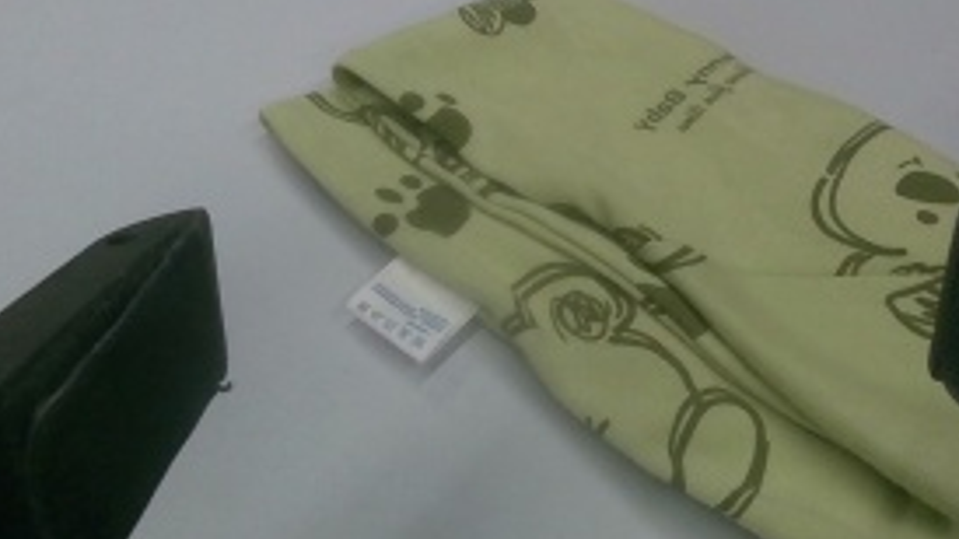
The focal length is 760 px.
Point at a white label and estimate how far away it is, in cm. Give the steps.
Pixel: (407, 306)
Edge pixels: (389, 337), (430, 280)
Span in the image = sqrt((430 - 389)^2 + (337 - 280)^2) = 70 px
Real span ≈ 1.8 cm
Depth = focal length * real span / span in the image = 760 * 1.8 / 70 = 19.5 cm
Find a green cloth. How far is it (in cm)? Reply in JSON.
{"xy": [684, 222], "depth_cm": 19.9}
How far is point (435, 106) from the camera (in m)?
0.232
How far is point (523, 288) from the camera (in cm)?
19.2
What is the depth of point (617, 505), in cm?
16.4
